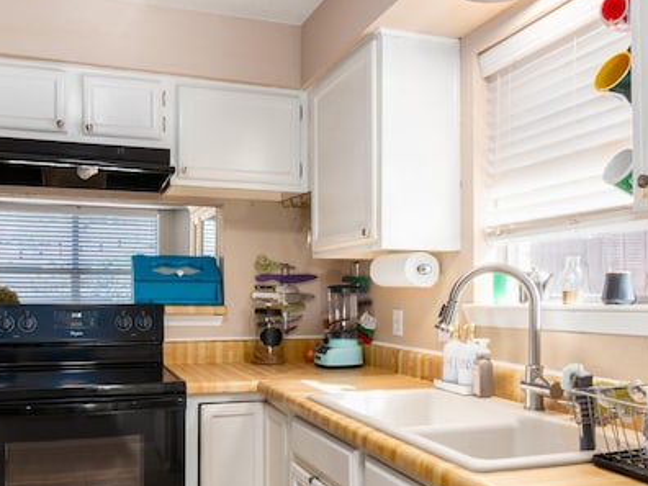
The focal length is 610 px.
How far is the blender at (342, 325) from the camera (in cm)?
267.3
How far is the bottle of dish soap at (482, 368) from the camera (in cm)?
184.8
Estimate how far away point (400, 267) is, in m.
2.14
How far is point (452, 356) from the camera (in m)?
1.98
